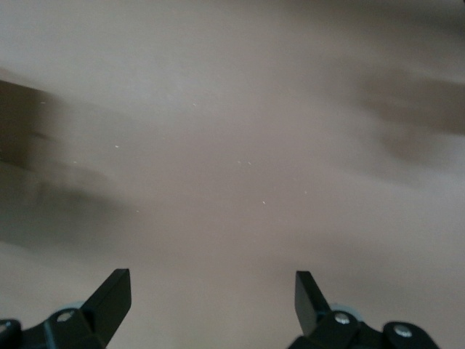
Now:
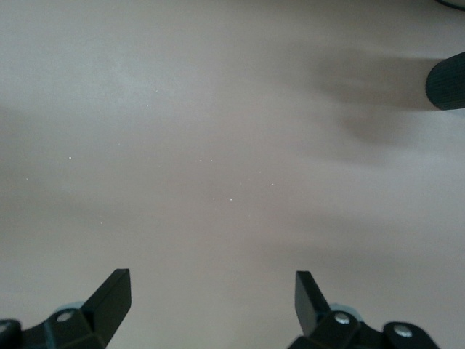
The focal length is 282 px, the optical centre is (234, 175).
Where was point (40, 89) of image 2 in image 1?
[97, 80]
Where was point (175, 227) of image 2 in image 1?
[207, 222]
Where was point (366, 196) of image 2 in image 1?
[397, 214]
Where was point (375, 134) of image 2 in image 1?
[413, 154]
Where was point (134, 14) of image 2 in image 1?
[192, 19]
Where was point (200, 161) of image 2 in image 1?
[239, 162]
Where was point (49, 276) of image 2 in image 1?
[83, 255]
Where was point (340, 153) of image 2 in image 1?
[375, 169]
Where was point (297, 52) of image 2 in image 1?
[344, 68]
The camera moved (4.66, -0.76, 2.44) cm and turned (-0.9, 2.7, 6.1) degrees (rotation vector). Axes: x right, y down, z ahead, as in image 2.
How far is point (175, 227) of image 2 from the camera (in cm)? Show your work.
In image 1: (207, 222)
Lens distortion: small
Corrected for the turn = (207, 222) rotated by (0.9, -2.7, -6.1) degrees = (199, 221)
Parallax in x = 199 - 175 = 24 px
Pixels from centre = 199 - 234 = -35 px
Depth = (focal length * move right - pixels from centre * move ahead) / parallax = (282 * 4.66 - (-35) * 2.44) / 24 = (1314.12 - (-85.4)) / 24 = 1399.52 / 24 = 58.3 cm
